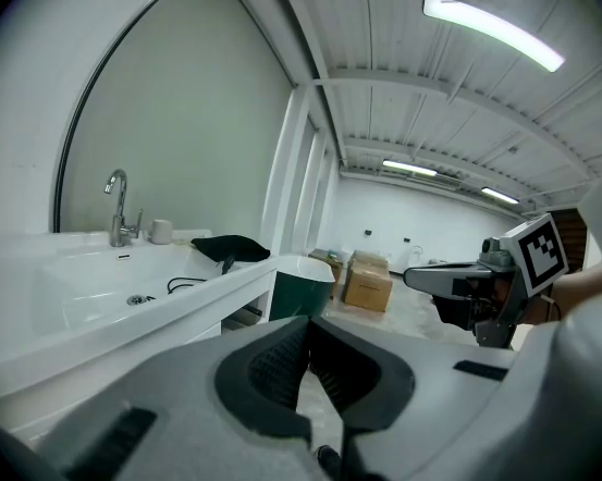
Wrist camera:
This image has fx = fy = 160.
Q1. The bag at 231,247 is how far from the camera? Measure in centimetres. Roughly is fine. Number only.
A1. 66

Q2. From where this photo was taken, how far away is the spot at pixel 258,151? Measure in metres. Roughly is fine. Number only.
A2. 1.35

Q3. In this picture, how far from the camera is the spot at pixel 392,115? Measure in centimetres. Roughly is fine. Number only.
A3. 203

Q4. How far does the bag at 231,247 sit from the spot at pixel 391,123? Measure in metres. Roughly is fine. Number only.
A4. 3.16

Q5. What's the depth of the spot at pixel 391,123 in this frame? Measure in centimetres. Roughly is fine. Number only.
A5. 223

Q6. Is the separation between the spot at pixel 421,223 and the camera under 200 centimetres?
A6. No.

